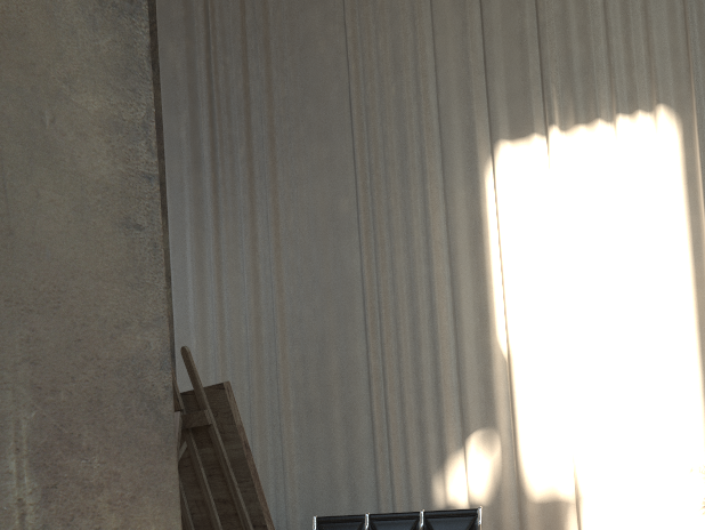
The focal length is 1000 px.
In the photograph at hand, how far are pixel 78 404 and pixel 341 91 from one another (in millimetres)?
9109

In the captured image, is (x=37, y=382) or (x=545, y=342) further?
(x=545, y=342)

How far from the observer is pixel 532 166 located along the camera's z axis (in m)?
10.2

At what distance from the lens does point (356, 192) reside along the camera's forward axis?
11154 millimetres

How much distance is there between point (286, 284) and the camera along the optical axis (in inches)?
448

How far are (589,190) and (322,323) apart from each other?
10.4 ft

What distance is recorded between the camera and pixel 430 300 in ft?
34.4

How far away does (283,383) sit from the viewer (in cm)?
1114

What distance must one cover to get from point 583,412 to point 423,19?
4.46m

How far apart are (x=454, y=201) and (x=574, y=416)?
8.33ft

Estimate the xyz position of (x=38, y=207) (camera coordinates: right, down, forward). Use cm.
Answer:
(-78, -14, 257)

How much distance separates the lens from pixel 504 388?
394 inches

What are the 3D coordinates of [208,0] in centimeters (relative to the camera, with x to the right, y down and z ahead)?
(-168, -303, 1247)

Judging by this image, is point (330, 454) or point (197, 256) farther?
point (197, 256)

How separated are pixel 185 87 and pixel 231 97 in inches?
25.5

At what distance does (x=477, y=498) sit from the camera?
986 cm

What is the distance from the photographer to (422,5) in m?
11.1

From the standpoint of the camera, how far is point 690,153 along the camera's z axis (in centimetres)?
950

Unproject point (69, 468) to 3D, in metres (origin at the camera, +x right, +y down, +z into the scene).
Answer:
(-0.71, 0.51, 2.47)

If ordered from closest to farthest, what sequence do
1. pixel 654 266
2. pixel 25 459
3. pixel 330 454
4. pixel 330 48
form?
pixel 25 459, pixel 654 266, pixel 330 454, pixel 330 48

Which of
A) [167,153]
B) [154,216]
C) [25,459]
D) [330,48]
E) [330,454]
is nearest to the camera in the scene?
[25,459]

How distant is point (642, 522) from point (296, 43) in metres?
6.42
